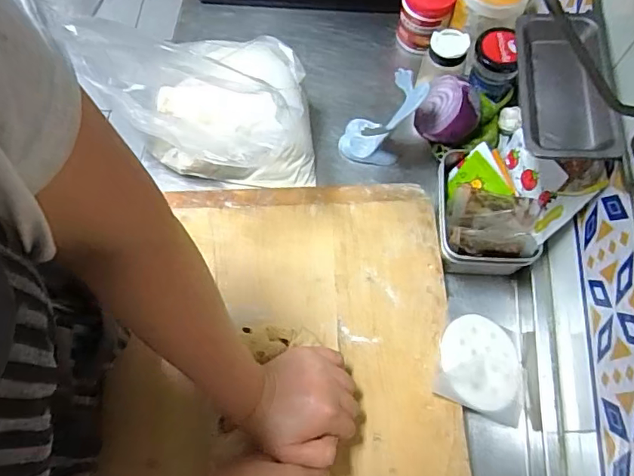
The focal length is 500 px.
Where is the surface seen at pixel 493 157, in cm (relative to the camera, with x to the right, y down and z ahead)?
(19.8, -9.1, 56.7)

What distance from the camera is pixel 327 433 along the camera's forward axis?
44.0cm

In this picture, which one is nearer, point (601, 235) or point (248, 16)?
point (601, 235)

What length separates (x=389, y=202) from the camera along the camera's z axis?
603 millimetres

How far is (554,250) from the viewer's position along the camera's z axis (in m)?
0.542

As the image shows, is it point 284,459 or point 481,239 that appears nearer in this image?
point 284,459

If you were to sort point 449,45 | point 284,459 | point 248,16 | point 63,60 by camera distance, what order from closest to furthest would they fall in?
point 63,60, point 284,459, point 449,45, point 248,16

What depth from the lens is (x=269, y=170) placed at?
25.21 inches

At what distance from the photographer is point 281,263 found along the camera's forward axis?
57.2cm

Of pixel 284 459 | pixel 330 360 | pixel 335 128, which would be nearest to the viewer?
pixel 284 459

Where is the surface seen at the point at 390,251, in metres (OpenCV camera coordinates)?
(0.084, 0.015, 0.576)

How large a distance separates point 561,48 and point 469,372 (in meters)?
0.330

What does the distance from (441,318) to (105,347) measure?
13.21 inches

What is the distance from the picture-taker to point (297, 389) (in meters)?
0.447

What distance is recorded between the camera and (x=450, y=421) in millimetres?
503

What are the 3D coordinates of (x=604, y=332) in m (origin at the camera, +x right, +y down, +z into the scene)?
(0.247, 0.082, 0.433)

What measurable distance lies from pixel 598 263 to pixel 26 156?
17.55 inches

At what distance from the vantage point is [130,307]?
13.10 inches

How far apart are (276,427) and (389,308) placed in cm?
18.6

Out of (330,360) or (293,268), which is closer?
(330,360)

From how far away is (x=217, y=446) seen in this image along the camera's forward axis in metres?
0.451

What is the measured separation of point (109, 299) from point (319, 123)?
44.6cm

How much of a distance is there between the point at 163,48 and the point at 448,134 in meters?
0.328
